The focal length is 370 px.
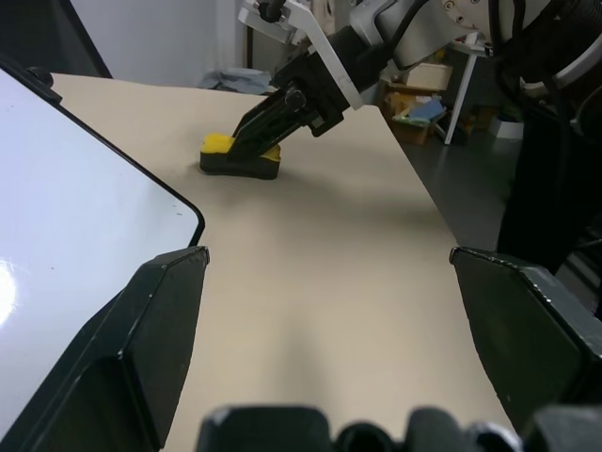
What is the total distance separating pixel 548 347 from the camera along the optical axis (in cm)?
6.4

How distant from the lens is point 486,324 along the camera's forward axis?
8.4 centimetres

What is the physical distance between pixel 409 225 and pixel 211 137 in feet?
0.616

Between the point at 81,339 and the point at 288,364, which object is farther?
the point at 288,364

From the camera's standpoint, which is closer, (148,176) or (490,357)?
(490,357)

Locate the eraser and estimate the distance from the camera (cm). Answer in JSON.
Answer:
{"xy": [218, 163], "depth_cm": 32.1}

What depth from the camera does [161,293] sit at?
0.231ft

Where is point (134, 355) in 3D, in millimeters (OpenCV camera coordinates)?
(-27, 20, 60)

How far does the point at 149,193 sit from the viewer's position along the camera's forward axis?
0.217 metres

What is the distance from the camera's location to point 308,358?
175 mm

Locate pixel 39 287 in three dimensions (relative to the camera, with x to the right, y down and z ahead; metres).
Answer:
(-0.097, 0.021, 0.136)

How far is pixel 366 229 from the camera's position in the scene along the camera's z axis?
0.271 metres

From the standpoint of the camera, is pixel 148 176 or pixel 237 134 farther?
pixel 237 134

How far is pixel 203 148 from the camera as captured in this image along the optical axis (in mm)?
321

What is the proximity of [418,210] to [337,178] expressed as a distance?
7.9 centimetres

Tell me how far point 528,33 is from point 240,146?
219 millimetres

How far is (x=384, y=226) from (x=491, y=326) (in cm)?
19.6

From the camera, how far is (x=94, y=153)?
0.669ft
